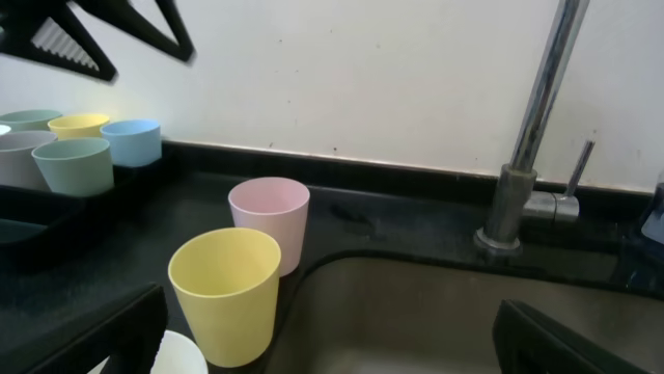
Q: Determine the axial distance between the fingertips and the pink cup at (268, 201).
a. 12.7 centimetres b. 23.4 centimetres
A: b
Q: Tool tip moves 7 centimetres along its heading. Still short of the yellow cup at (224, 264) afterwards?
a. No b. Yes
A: b
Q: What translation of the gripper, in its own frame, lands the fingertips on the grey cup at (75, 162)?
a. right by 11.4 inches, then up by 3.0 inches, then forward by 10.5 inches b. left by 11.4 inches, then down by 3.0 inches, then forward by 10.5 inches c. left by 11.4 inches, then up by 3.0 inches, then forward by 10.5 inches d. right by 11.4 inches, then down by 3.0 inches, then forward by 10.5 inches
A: b
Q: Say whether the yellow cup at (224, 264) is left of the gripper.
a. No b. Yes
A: b
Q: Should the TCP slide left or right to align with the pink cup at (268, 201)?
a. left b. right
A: a
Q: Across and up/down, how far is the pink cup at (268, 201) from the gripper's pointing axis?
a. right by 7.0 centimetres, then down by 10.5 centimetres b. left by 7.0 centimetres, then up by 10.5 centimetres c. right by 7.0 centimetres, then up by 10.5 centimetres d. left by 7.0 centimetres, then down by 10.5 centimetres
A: d
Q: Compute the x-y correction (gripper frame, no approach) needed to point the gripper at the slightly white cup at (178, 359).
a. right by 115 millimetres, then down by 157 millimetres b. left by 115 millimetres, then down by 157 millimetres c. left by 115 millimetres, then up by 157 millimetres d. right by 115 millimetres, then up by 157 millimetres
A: b
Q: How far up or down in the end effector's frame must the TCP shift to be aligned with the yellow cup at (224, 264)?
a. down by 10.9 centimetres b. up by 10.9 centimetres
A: a
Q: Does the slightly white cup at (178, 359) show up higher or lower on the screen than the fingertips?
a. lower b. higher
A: a
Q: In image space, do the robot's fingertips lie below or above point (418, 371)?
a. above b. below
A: a
